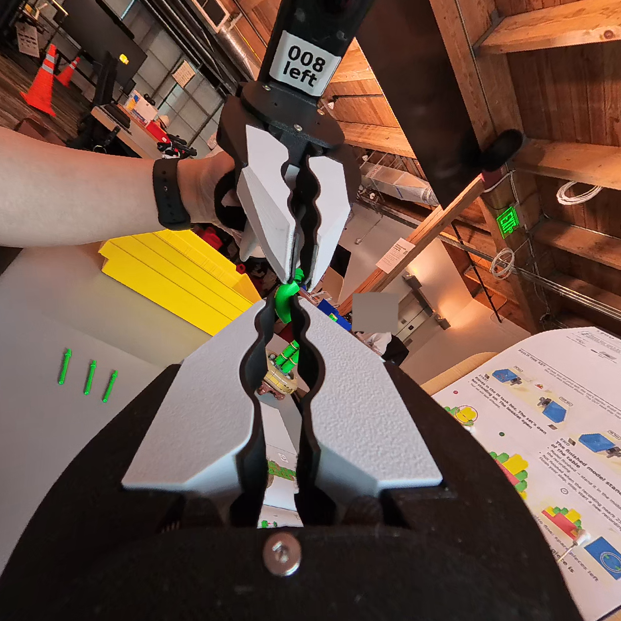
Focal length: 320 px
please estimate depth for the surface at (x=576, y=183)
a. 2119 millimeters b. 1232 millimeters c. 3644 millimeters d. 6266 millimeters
c
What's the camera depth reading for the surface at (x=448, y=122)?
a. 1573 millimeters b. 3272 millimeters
b
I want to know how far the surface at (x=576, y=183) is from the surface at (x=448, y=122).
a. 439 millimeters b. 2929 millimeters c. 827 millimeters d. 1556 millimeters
d
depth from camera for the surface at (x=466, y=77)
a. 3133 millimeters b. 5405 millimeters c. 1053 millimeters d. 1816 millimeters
a
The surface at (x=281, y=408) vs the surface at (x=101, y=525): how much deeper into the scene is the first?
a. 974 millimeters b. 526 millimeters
b
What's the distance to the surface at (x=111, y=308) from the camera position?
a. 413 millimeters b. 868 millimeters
a
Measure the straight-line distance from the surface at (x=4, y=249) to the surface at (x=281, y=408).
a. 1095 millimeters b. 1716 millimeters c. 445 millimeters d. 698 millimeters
c
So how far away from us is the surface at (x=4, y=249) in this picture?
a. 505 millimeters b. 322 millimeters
b
